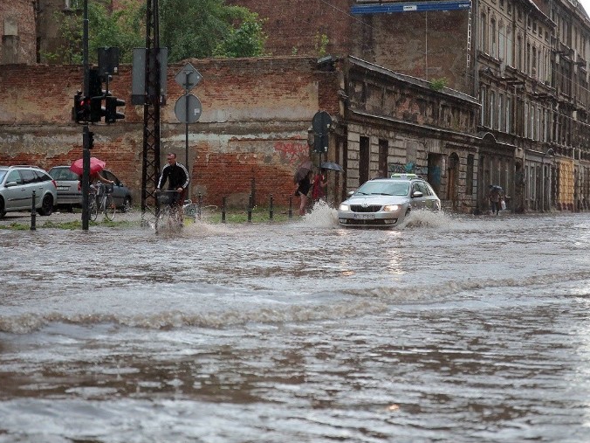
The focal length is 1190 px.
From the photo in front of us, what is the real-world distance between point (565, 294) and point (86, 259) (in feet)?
22.0

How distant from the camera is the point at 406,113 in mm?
49476

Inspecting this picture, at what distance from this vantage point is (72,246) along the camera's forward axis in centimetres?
1854

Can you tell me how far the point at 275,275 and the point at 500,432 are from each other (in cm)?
810

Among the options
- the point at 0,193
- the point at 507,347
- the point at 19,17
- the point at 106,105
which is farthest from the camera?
the point at 19,17

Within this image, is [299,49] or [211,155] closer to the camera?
[211,155]

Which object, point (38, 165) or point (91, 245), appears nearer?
point (91, 245)

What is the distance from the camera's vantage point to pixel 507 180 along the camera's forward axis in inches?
2709

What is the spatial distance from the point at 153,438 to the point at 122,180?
4014cm

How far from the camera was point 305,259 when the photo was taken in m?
16.0

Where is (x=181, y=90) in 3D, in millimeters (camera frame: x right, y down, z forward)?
(-4143, -4764, 43526)

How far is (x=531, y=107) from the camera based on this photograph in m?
74.8

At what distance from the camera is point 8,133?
1765 inches

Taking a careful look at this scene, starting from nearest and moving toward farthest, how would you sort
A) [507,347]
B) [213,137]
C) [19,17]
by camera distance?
[507,347] → [213,137] → [19,17]

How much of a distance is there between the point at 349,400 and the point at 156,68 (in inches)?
904

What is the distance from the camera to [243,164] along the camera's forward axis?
139 ft

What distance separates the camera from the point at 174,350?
6.90 metres

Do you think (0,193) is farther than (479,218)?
No

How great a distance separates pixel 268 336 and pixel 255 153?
34911mm

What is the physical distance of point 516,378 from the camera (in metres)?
6.07

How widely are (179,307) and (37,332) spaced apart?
1.60m

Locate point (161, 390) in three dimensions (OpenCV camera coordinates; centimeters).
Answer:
(-62, 78, 550)

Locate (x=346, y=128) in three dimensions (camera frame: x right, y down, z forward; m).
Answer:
(1.88, -3.38, 43.19)
